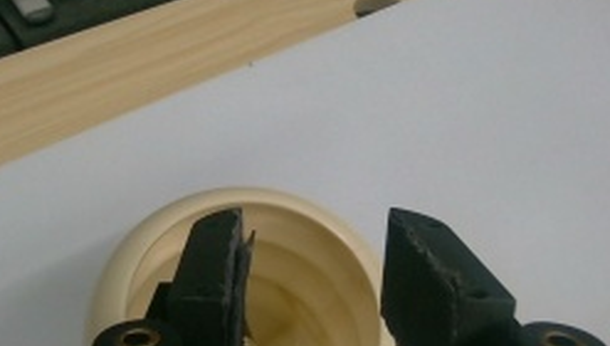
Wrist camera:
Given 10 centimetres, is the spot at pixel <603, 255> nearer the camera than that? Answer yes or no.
no
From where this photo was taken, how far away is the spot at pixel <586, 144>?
about 38.3 centimetres
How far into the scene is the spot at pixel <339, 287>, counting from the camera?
about 19.3 centimetres
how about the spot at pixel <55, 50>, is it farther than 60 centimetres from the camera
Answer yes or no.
no
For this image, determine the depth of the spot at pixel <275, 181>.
about 31.1 centimetres
